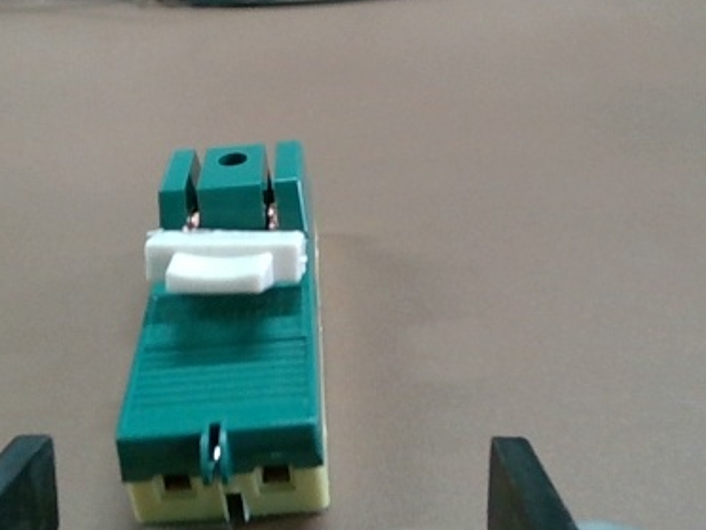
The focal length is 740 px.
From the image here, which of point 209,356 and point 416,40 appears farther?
point 416,40

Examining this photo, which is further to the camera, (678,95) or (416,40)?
(416,40)

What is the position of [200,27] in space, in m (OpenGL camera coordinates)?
(-0.107, 0.166, -0.502)

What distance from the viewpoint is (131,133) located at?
1.168 ft

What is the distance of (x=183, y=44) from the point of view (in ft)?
1.54

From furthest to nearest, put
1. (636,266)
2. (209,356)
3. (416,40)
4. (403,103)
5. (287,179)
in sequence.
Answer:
(416,40) > (403,103) > (636,266) > (287,179) > (209,356)

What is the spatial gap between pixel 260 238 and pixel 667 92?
0.27 metres

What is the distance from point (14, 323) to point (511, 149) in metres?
0.21

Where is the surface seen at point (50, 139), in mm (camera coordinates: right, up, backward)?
(-149, 62, -355)

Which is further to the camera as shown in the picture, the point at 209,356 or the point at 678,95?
the point at 678,95

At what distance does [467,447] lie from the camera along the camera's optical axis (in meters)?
0.18

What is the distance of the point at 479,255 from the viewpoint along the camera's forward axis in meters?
0.25

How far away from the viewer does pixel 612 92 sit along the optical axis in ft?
1.21

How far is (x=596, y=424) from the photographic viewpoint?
189mm

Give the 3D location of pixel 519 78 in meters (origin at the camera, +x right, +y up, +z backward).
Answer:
(0.089, 0.100, -0.390)

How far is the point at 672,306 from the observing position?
225mm

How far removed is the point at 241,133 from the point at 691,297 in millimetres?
211

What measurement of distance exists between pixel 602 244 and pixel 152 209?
17.0cm

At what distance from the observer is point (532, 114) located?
0.35 m

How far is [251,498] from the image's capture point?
16.6 centimetres

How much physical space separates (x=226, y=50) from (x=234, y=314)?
1.035 feet

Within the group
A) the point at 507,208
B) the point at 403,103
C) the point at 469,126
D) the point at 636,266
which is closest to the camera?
the point at 636,266

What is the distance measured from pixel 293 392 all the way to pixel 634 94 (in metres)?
0.28
